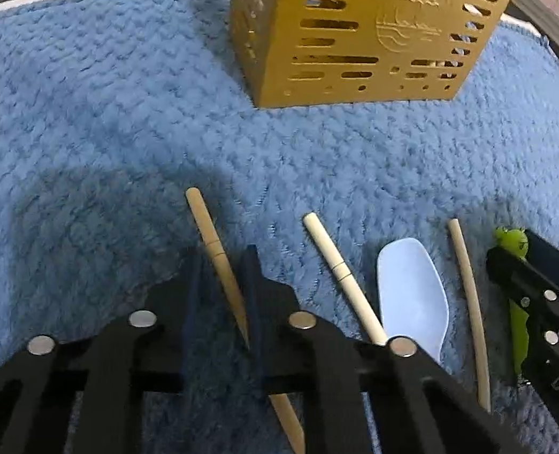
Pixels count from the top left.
* **depth of the spot at pixel (11,293):** 103 millimeters
* **the spot at pixel (143,202) depth estimate:** 132 millimeters
* **camera depth of the spot at pixel (356,371):** 64 millimeters
* **depth offset the spot at pixel (190,69) relative to the spot at pixel (296,288):** 39 millimeters
* **larger camera distance the spot at pixel (393,274) or the spot at pixel (231,85):** the spot at pixel (231,85)
* **est. distance the spot at pixel (393,274) to the spot at pixel (190,69):** 152 millimeters
